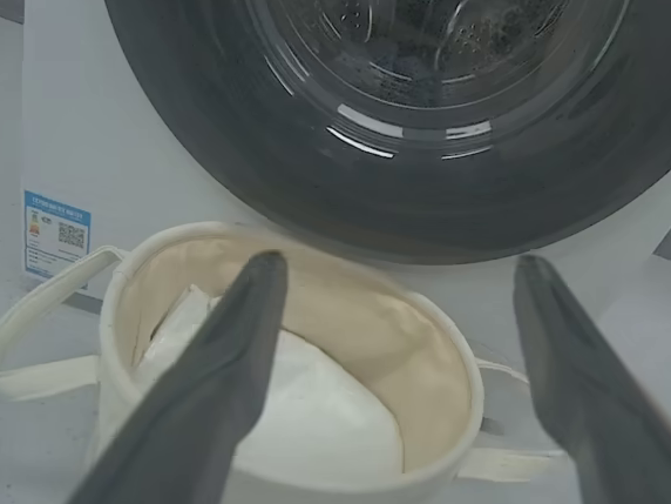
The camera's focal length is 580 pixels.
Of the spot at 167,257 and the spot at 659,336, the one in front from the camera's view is the spot at 167,257.
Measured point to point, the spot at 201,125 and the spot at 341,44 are 0.14 m apart.
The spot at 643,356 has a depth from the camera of 0.92 m.
